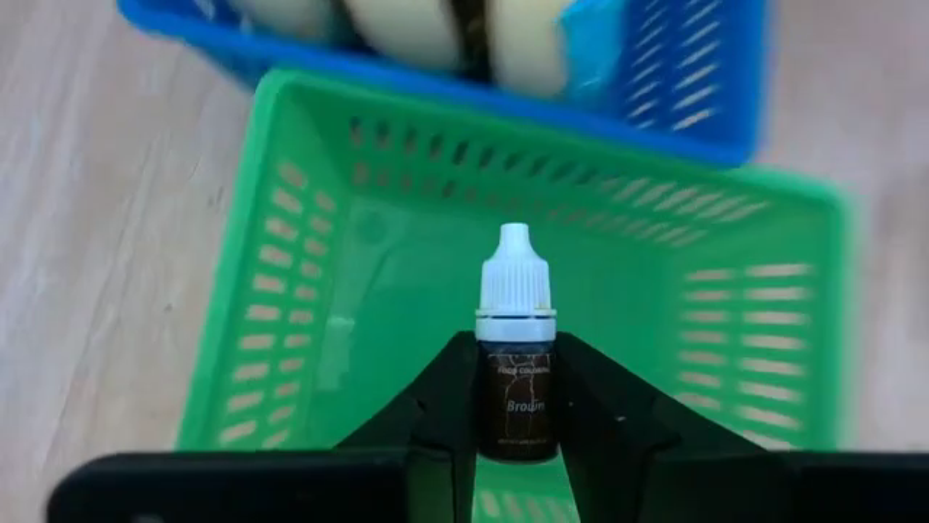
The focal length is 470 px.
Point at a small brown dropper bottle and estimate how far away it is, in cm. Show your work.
Position in the image: (514, 333)
Endpoints: (514, 224), (517, 461)
Size in pixels = sqrt((517 - 514)^2 + (461 - 224)^2) = 237 px
True size: about 5.0 cm
Depth = focal length * true size / size in pixels = 470 * 5.0 / 237 = 9.9 cm
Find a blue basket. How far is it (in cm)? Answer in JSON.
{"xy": [691, 74], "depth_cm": 14.5}
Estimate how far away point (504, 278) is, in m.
0.101
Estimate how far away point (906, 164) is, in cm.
20.8
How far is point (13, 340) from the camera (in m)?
0.145
